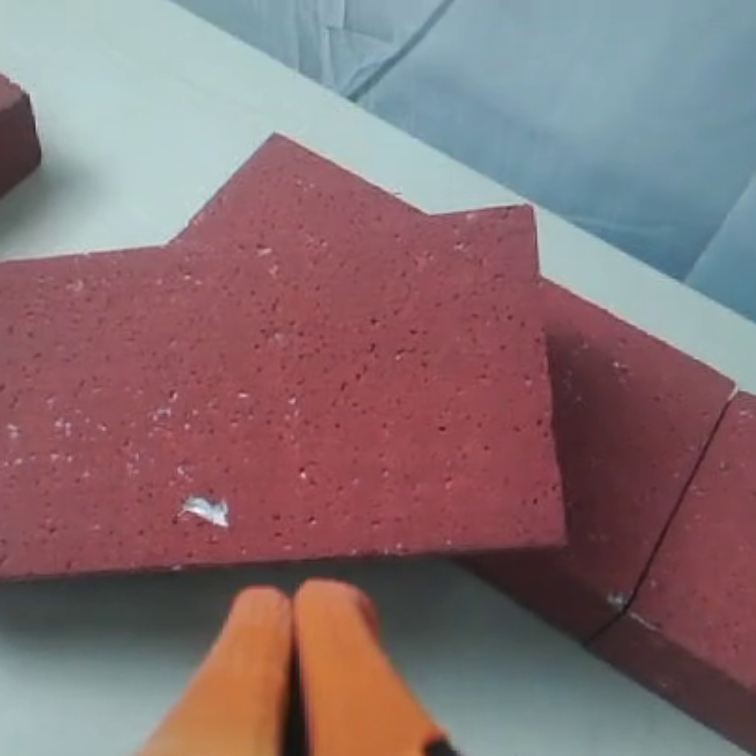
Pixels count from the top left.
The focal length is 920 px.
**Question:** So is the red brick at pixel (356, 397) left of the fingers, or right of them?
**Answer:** right

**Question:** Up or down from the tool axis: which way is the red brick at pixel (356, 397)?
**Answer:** down

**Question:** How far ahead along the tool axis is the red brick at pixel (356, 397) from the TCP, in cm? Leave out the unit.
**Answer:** 19.8

